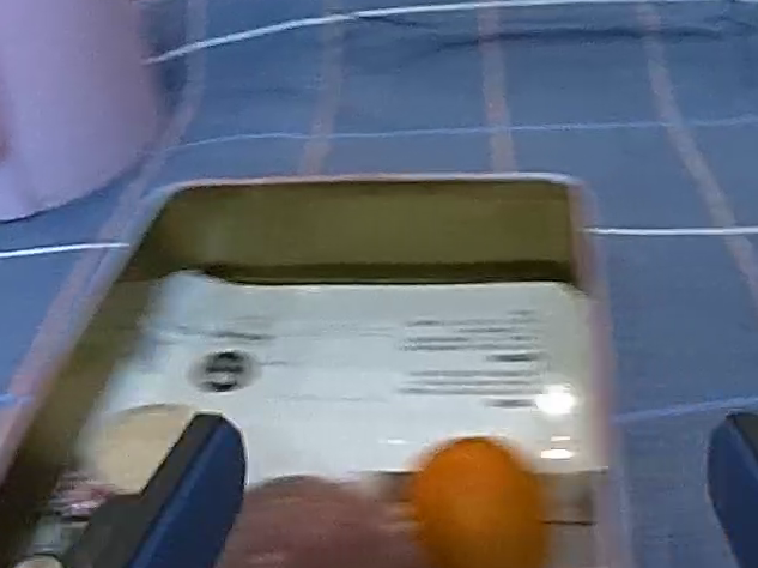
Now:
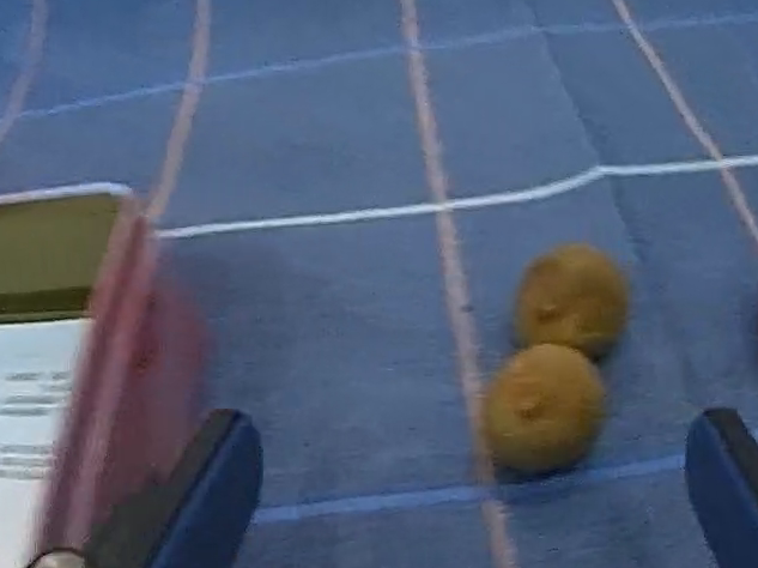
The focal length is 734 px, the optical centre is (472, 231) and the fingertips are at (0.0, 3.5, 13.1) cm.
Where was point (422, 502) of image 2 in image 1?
out of view
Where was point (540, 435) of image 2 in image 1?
out of view
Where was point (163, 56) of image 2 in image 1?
[455, 105]
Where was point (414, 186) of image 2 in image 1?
[704, 217]
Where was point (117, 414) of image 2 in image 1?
[612, 334]
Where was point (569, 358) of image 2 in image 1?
out of view
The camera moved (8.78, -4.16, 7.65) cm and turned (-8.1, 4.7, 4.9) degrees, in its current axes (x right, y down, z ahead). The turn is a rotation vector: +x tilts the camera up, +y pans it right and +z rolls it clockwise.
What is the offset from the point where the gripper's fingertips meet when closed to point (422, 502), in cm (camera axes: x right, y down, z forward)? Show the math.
Same point in image 1: out of view, so can't triangulate
Depth by eye ≈ 14.8 cm
Right of the camera ≈ -1.1 cm
Down from the camera ≈ 5.8 cm
From the fingertips = (right, down, depth) − fingertips = (-1.1, 5.8, 14.8) − (0.0, 3.5, 13.1) = (-1.1, 2.3, 1.7) cm
Between the fingers? no
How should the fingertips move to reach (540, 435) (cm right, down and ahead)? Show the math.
Same point in image 1: out of view, so can't triangulate
Depth by eye ≈ 14.3 cm
Right of the camera = (x − centre x) × depth / focal length = (540 − 472) × 14.3 / 734 = 1.3 cm
Down from the camera = (y − centre y) × depth / focal length = (435 − 231) × 14.3 / 734 = 4.0 cm
From the fingertips = (right, down, depth) − fingertips = (1.3, 4.0, 14.3) − (0.0, 3.5, 13.1) = (1.3, 0.5, 1.2) cm
Between the fingers? maybe
